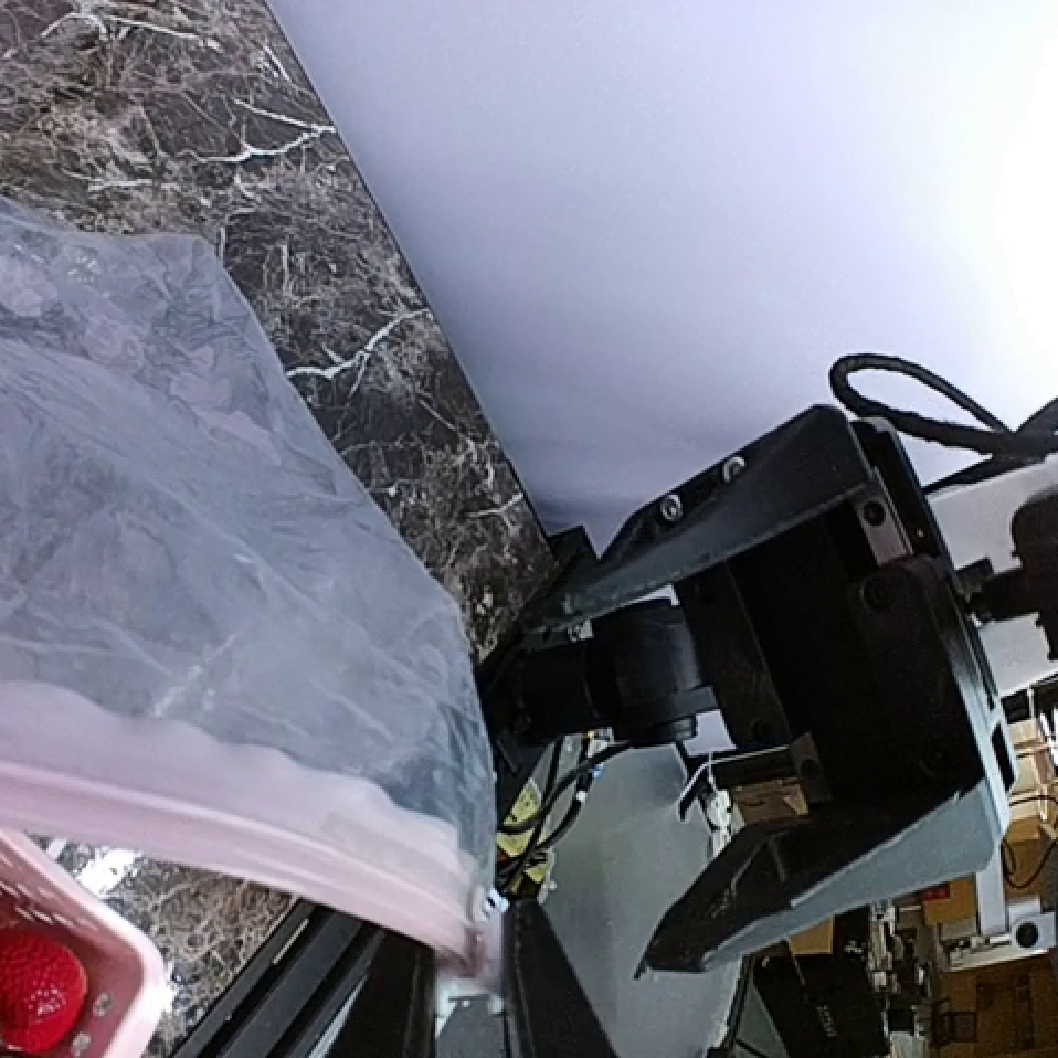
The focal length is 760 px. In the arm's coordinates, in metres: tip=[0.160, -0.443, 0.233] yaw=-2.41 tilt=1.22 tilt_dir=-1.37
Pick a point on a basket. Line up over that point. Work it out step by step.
Basket: pixel (16, 886)
Spot straight below the gripper: (29, 893)
Offset right in the picture ≈ 0.000 m
Offset up in the picture ≈ 0.001 m
Picture right, in the arm's axes = (cos(yaw), sin(yaw)) = (cos(-2.41), sin(-2.41)) = (-0.744, -0.668)
Picture up, in the arm's axes = (-sin(yaw), cos(yaw)) = (0.668, -0.744)
Move = offset right × picture right + offset up × picture up = 0.000 × (-0.744, -0.668) + 0.001 × (0.668, -0.744) = (0.001, -0.001) m
Goal = tip + move = (0.160, -0.443) + (0.001, -0.001) = (0.161, -0.444) m
Distance to move = √(0.001² + (-0.001)²) = 0.001 m
Lined up before the move (within 0.02 m)? 0.001 < 0.02, so yes
